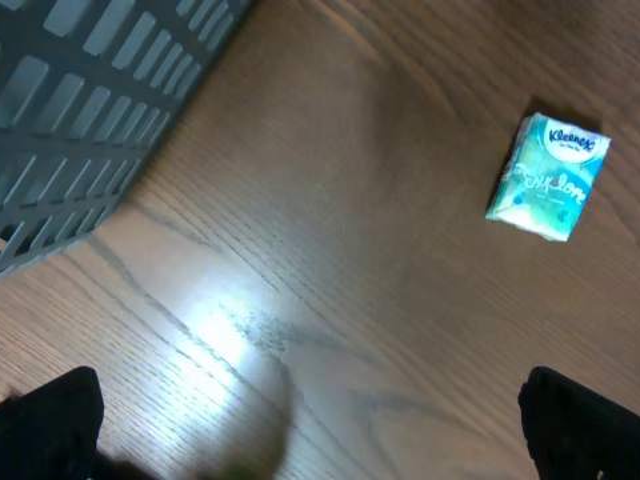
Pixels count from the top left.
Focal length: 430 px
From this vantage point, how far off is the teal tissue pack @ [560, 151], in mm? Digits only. 280
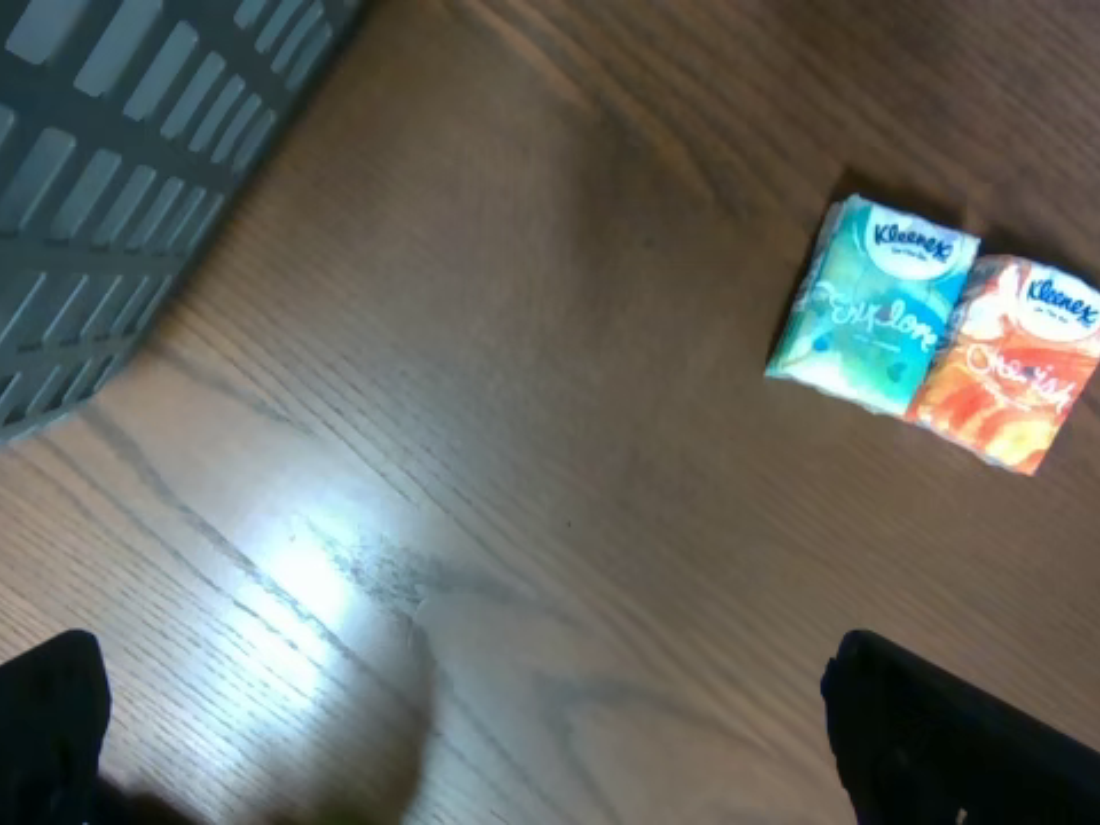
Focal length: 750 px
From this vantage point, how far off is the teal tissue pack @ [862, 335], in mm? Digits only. 283
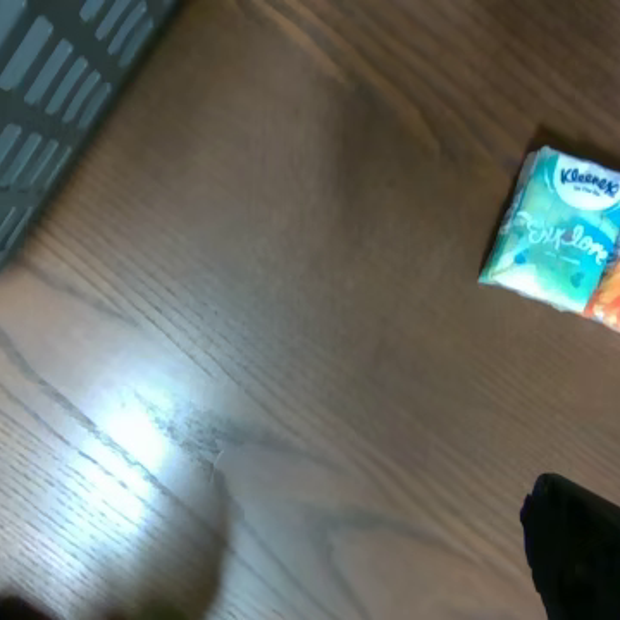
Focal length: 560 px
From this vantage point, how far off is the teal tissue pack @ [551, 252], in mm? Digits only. 283
